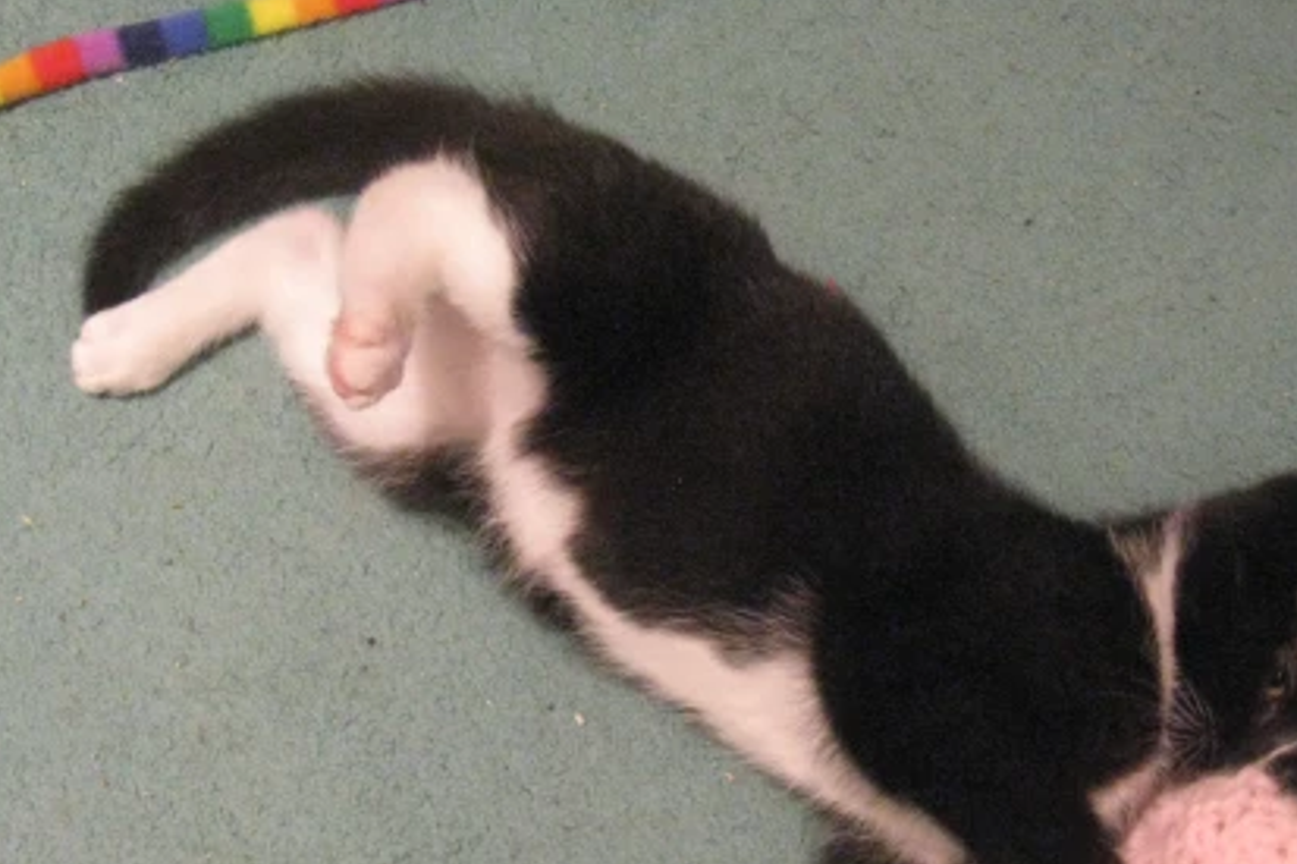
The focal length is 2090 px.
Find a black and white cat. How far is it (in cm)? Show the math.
Pixel: (777, 510)
Edge pixels: (174, 158), (1292, 761)
Apparent size = √((1292 − 174)² + (761 − 158)²) = 1270 px
Actual size ≈ 36.8 cm
Depth = focal length × actual size ÷ apparent size = 2090 × 36.8 ÷ 1270 = 60.6 cm
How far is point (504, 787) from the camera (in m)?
0.66
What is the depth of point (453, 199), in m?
0.60
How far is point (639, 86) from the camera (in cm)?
72.4
